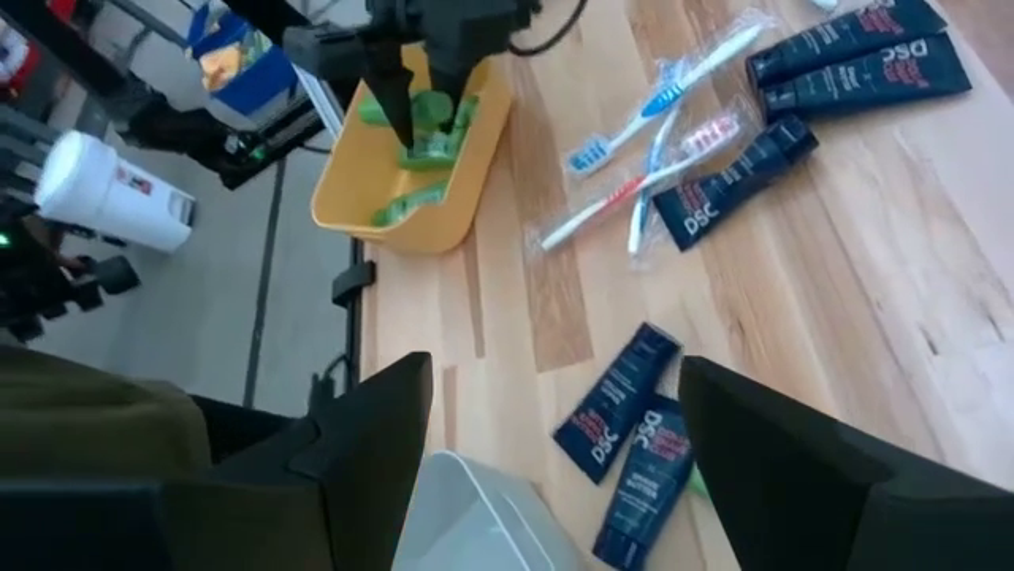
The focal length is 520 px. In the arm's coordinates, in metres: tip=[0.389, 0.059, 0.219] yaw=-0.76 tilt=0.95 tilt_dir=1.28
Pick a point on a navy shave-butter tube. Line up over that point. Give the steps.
Navy shave-butter tube: pixel (596, 427)
Where the gripper would land: (749, 475)
Error right in the picture ~ -0.083 m
Error up in the picture ~ 0.032 m
Picture right, in the arm's axes = (cos(yaw), sin(yaw)) = (cos(-0.76), sin(-0.76)) = (0.725, -0.689)
Picture up, in the arm's axes = (-sin(yaw), cos(yaw)) = (0.689, 0.725)
Move = error right * picture right + error up * picture up = -0.083 * (0.725, -0.689) + 0.032 * (0.689, 0.725) = (-0.038, 0.080) m
New position = tip + move = (0.389, 0.059) + (-0.038, 0.080) = (0.351, 0.139) m
Distance to move = sqrt((-0.038)**2 + 0.080**2) = 0.089 m
Lined up before moving (within 0.02 m)? 0.089 >= 0.02, so no
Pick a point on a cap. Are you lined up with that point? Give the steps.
Cap: pixel (789, 134)
Where the gripper would land: (749, 475)
Error right in the picture ~ 0.064 m
Error up in the picture ~ 0.185 m
Picture right, in the arm's axes = (cos(yaw), sin(yaw)) = (cos(-0.76), sin(-0.76)) = (0.725, -0.689)
Picture up, in the arm's axes = (-sin(yaw), cos(yaw)) = (0.689, 0.725)
Move = error right * picture right + error up * picture up = 0.064 * (0.725, -0.689) + 0.185 * (0.689, 0.725) = (0.174, 0.090) m
New position = tip + move = (0.389, 0.059) + (0.174, 0.090) = (0.563, 0.149) m
Distance to move = sqrt(0.174**2 + 0.090**2) = 0.196 m
Lined up (within 0.02 m)? 0.196 >= 0.02, so no
